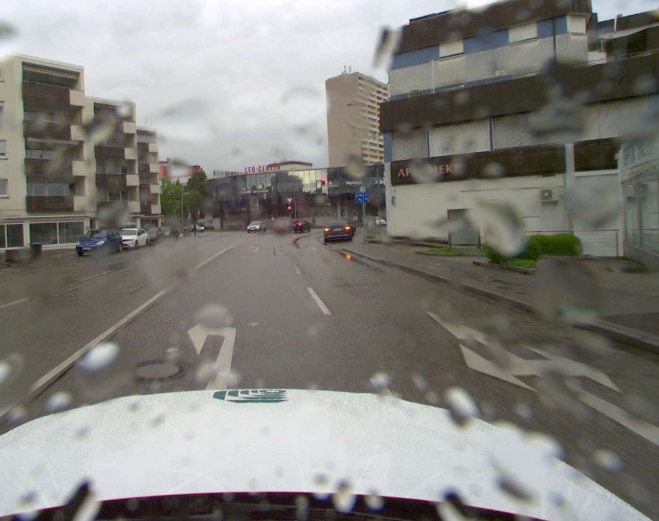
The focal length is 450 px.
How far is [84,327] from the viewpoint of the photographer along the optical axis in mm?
6122

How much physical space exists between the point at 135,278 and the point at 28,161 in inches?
961

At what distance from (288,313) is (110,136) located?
4433 centimetres

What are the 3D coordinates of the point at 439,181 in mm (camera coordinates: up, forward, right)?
(5008, 30096, 6643)

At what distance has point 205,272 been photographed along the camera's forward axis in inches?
520

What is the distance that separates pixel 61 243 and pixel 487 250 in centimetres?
3467

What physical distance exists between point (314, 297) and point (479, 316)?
296cm

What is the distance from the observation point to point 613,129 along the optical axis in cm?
2660

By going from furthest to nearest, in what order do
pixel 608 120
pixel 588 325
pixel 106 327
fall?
pixel 608 120 > pixel 588 325 > pixel 106 327

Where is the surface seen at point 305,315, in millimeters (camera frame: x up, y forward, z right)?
(-862, 7309, -449)

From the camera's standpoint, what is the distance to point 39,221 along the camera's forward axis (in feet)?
96.6

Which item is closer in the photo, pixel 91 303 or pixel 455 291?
pixel 91 303

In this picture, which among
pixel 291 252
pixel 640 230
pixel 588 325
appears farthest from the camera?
pixel 291 252

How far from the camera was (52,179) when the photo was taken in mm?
31600

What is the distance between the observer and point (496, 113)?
28.2m

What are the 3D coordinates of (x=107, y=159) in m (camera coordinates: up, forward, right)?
(10.23, 42.52, -23.23)

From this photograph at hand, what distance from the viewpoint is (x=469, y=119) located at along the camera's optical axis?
29.0 m

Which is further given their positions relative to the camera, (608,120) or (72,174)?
(72,174)

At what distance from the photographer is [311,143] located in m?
26.6

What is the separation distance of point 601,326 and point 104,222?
44.0 meters

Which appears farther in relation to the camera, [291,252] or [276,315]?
[291,252]

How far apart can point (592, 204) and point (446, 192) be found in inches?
289

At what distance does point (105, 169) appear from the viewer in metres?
43.1
